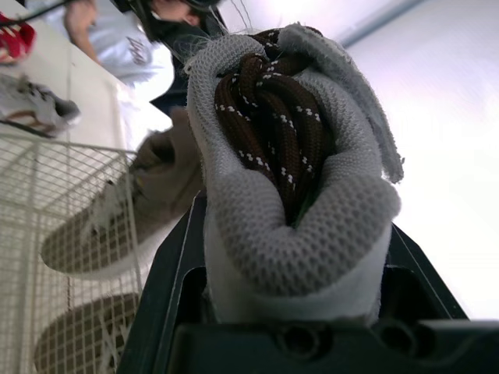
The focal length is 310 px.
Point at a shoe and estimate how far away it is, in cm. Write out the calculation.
Location: (32, 109)
Edge pixels: (28, 132), (43, 87)
Apparent size = sqrt((43 - 28)^2 + (132 - 87)^2) = 47 px
Real size ≈ 7.1 cm
Distance from the camera = focal length * real size / apparent size = 310 * 7.1 / 47 = 46.8 cm
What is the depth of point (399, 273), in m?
0.07
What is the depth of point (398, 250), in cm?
7.0
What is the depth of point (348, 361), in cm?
5.1
